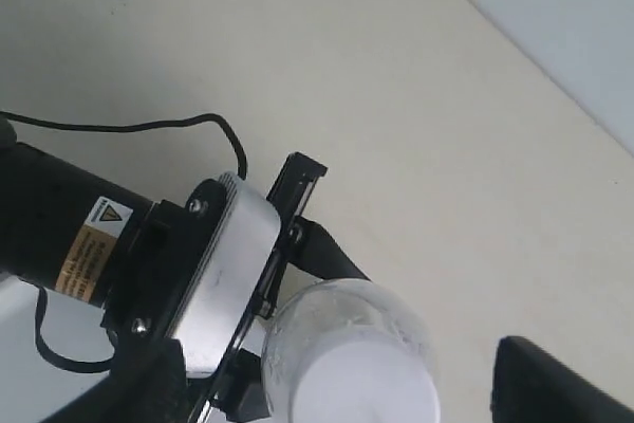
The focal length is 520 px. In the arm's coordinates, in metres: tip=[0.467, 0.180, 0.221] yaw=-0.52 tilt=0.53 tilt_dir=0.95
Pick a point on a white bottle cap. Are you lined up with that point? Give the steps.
White bottle cap: at (349, 421)
Where the gripper would land: (335, 368)
Error right in the picture ≈ 0.003 m
Error up in the picture ≈ -0.013 m
Picture right, in the arm's axes = (cos(yaw), sin(yaw)) = (cos(-0.52), sin(-0.52)) = (0.868, -0.497)
Picture up, in the arm's axes = (-sin(yaw), cos(yaw)) = (0.497, 0.868)
Move = error right * picture right + error up * picture up = 0.003 * (0.868, -0.497) + (-0.013) * (0.497, 0.868) = (-0.004, -0.013) m
Goal = tip + move = (0.467, 0.180) + (-0.004, -0.013) = (0.463, 0.167) m
Distance to move = sqrt((-0.004)^2 + (-0.013)^2) = 0.014 m
Lined up (within 0.02 m)? 0.014 < 0.02, so yes
